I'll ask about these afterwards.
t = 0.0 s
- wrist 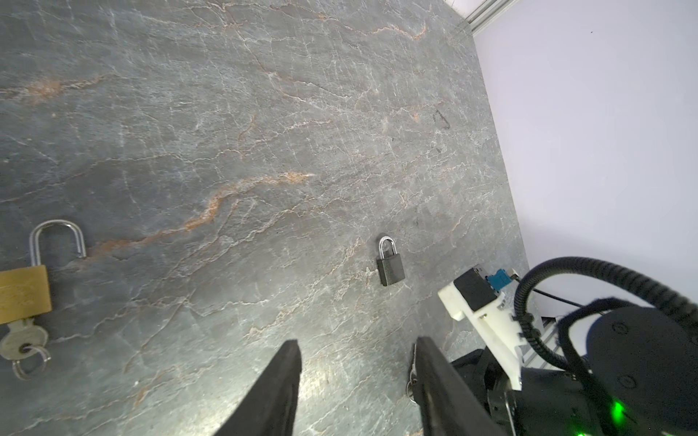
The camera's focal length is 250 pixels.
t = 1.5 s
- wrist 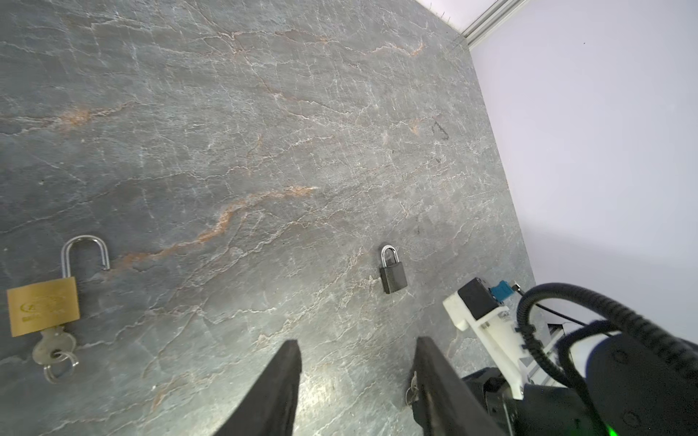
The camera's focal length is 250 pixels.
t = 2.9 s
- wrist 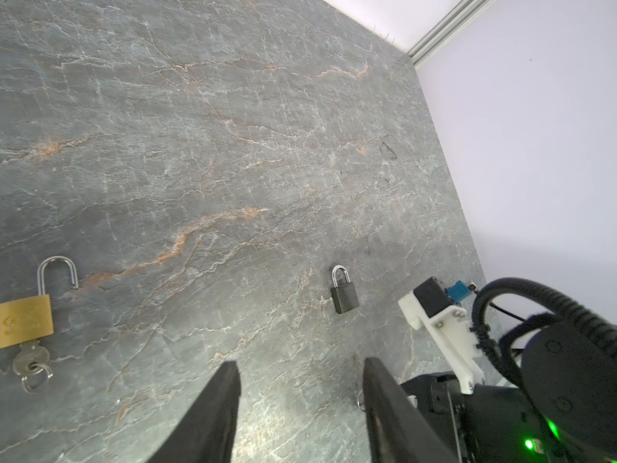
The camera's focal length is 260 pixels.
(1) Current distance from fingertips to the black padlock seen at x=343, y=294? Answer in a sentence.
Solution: Measured at the fingertips, my distance to the black padlock seen at x=343, y=294 is 217mm.
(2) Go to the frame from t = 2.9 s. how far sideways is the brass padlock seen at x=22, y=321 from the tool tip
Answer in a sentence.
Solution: The side offset from the fingertips to the brass padlock seen at x=22, y=321 works out to 165mm left.
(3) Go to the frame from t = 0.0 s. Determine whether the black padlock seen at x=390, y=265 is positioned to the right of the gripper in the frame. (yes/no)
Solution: Yes.
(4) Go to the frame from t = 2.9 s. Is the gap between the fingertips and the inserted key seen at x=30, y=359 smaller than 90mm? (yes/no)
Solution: No.
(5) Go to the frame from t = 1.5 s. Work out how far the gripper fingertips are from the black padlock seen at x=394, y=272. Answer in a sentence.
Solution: The distance from the fingertips to the black padlock seen at x=394, y=272 is 200mm.
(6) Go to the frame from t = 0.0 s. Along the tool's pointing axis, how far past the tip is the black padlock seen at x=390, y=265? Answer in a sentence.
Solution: Looking down the gripper's axis, the fingertips are behind the black padlock seen at x=390, y=265 by 163mm.
